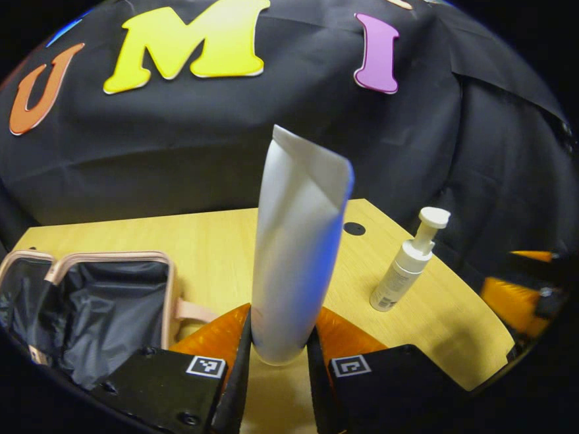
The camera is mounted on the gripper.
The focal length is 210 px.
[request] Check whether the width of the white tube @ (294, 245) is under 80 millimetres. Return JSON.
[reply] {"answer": true}
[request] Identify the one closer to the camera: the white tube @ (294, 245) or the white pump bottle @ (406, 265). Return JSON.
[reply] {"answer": "white tube"}
